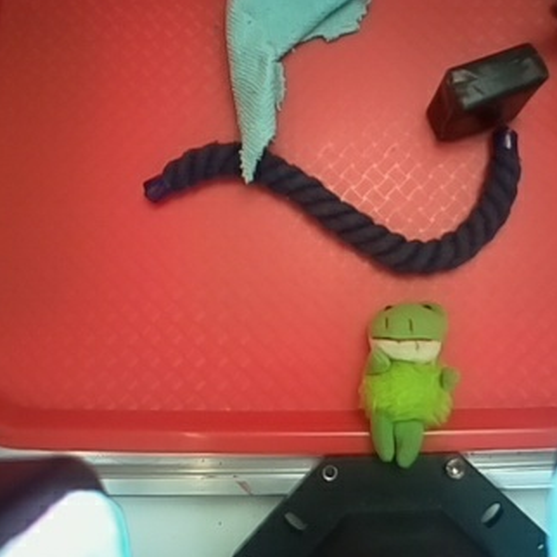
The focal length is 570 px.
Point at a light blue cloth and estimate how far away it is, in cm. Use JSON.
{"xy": [282, 33], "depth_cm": 30.5}
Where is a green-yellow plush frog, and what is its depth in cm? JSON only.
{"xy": [407, 369], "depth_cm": 26.3}
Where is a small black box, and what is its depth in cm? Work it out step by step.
Pixel: (486, 90)
Edges: (425, 114), (548, 72)
Apparent size = sqrt((548 - 425)^2 + (114 - 72)^2) = 130 px
Actual size: about 6.4 cm
Distance = focal length * actual size / apparent size = 570 * 6.4 / 130 = 28.1 cm
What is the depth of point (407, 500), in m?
0.26
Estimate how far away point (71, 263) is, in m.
0.29
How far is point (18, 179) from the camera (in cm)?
29.9
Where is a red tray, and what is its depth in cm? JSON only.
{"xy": [7, 343], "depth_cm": 28.9}
